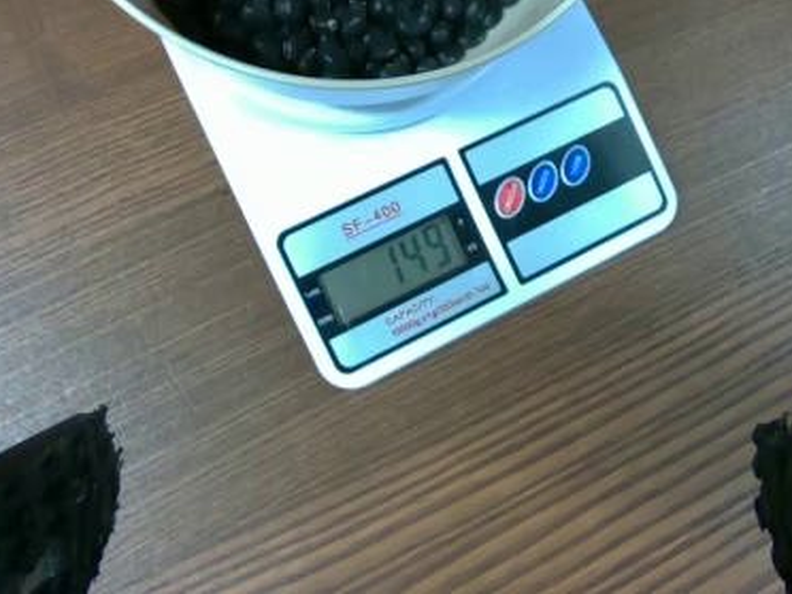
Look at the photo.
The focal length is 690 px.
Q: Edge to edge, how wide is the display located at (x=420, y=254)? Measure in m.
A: ~0.02 metres
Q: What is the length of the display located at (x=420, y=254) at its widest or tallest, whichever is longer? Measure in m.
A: ~0.05 metres
